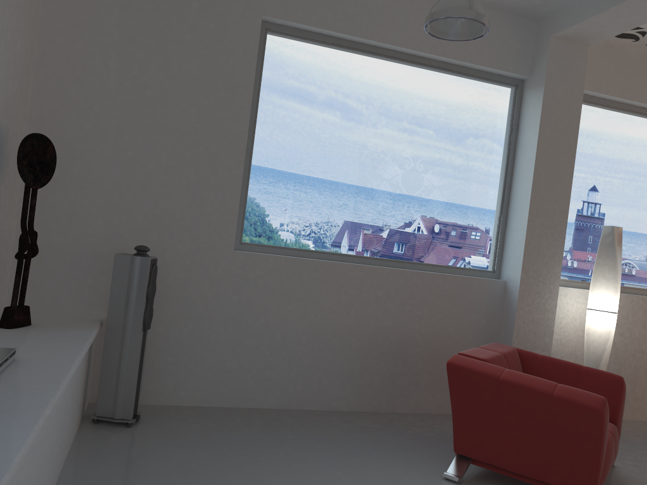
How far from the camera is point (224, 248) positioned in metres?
4.24

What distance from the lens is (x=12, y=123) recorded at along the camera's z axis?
3.48 m

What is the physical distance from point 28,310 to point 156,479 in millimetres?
1258

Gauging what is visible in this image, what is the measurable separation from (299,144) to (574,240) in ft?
9.10

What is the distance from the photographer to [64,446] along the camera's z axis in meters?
2.97

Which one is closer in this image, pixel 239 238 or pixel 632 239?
pixel 239 238

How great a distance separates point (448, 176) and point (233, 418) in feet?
8.75

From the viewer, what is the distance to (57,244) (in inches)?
154

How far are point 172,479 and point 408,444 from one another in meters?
1.71

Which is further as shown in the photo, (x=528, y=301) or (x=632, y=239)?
(x=632, y=239)

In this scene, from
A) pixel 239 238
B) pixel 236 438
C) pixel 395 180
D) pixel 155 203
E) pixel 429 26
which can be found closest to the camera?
pixel 429 26

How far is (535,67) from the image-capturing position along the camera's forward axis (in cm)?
488

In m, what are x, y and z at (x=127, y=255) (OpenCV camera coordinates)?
(-1.27, 0.08, 3.65)

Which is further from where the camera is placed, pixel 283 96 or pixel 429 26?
pixel 283 96

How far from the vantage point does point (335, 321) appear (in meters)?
4.51

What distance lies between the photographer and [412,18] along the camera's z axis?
15.1 feet

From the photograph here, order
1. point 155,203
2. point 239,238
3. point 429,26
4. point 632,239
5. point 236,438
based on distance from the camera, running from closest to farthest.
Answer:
point 429,26
point 236,438
point 155,203
point 239,238
point 632,239

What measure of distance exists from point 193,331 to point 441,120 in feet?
8.90

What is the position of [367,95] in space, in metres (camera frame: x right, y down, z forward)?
(0.36, -1.22, 4.64)

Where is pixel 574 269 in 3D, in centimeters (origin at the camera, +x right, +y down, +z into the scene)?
(236, 25, 528)

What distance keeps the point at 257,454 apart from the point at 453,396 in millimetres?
1276

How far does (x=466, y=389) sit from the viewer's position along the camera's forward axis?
137 inches

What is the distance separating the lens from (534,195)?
4.75m
